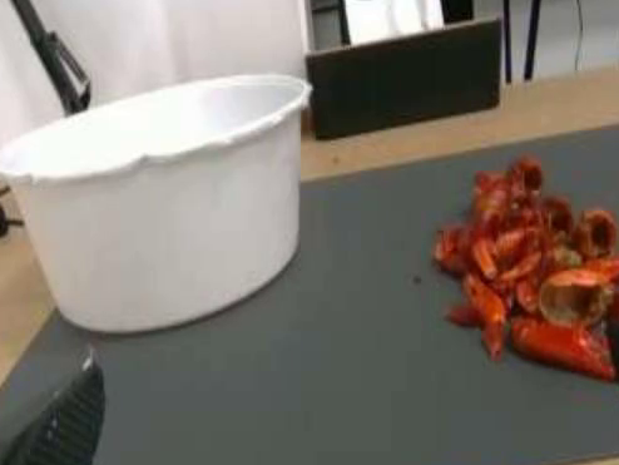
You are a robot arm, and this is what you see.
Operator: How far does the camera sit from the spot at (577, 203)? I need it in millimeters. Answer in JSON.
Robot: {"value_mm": 458}
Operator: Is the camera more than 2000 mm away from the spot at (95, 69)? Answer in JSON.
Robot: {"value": false}
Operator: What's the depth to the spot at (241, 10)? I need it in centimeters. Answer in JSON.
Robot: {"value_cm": 82.6}
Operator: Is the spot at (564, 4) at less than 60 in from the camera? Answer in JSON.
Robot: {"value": false}
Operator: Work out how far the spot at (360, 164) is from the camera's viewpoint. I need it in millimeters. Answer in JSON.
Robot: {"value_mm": 656}
